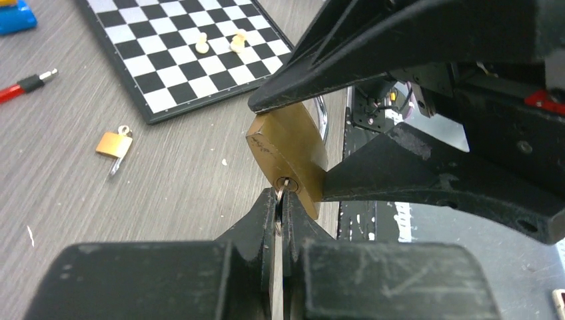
The picture puts the point at (512,272) at a depth of 49.8 cm.
The picture puts the point at (284,39) at a depth of 57.4 cm.
The picture puts the point at (78,18) at a depth of 47.5 cm.
The picture puts the point at (26,172) at a depth of 35.1 cm.
The picture puts the point at (451,112) at a depth of 16.2 cm.
